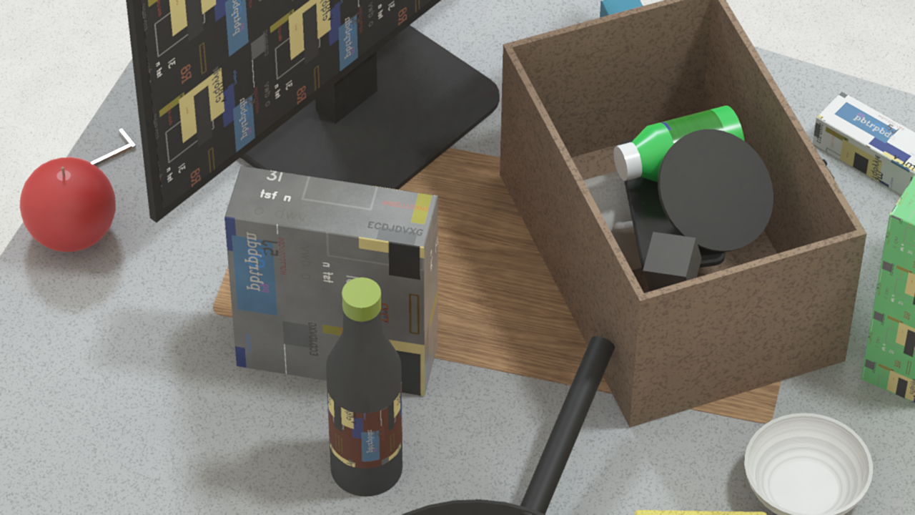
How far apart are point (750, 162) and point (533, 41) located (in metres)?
0.215

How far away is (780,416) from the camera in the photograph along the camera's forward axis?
2.550 metres

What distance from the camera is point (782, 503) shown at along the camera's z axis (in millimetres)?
2534

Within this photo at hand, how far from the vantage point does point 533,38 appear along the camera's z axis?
263.7cm

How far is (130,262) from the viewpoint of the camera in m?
2.698

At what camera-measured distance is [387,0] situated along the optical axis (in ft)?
8.919

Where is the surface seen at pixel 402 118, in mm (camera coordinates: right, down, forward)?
(-50, -126, 2794)

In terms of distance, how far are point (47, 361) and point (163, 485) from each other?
0.167m

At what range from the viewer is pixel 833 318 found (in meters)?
2.576

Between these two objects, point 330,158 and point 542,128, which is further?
point 330,158

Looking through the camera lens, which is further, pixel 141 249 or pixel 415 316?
pixel 141 249

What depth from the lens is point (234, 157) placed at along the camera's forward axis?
266.4 cm

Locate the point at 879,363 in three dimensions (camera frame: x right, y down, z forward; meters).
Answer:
(0.355, 0.089, 2.592)

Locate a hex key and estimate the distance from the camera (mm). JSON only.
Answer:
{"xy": [117, 151], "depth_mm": 2774}

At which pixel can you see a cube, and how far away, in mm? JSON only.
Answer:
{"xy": [671, 260], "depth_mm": 2511}

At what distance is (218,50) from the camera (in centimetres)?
255.1

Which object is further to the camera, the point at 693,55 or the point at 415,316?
the point at 693,55

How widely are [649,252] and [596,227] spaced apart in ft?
0.158

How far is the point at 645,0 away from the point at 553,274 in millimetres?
1376
